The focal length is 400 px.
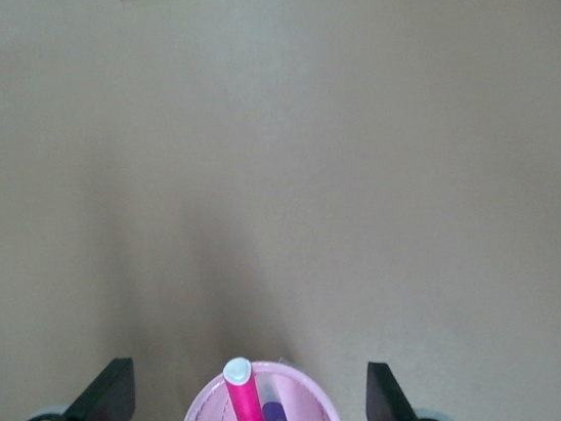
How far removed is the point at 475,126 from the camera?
14.94 inches

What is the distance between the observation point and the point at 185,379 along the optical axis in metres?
0.31

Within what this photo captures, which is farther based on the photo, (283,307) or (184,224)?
(184,224)

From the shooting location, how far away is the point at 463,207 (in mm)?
351

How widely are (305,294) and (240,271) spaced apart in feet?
0.19

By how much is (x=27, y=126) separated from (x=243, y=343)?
1.006 feet

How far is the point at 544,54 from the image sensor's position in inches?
15.98

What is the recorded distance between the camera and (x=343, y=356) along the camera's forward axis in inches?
12.24

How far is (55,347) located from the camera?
0.32 metres

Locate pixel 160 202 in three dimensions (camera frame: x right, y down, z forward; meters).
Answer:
(-0.110, -0.007, 0.363)

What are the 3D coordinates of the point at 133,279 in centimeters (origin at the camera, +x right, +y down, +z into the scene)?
(-12.7, 5.9, 33.9)

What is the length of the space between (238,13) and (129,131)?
7.05 inches

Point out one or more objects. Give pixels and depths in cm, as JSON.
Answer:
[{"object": "magenta pen", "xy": [248, 418], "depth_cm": 19.9}]

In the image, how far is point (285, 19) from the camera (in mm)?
436

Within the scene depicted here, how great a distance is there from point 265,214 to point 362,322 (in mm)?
124

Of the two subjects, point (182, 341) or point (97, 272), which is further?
point (97, 272)

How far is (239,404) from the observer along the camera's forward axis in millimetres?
193

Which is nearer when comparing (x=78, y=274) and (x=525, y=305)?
(x=525, y=305)
